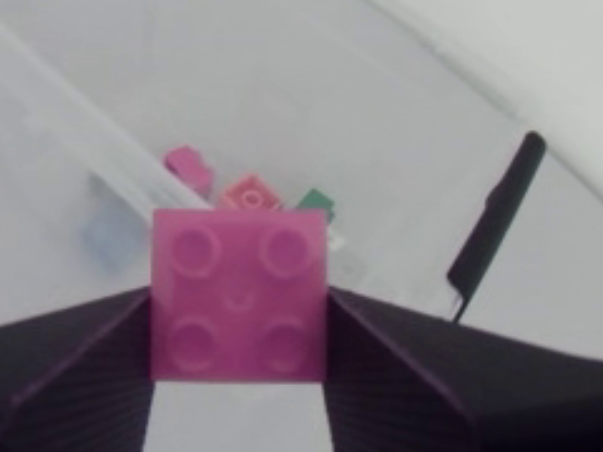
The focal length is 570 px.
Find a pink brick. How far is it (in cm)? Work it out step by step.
Location: (237, 257)
Edges: (238, 212), (238, 380)
Size in pixels = 380 - 212 = 168 px
True size ≈ 3.0 cm
Distance from the camera = focal length × true size / size in pixels = 570 × 3.0 / 168 = 10.2 cm
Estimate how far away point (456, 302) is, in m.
0.179
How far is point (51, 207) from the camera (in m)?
0.367
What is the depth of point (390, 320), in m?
0.075
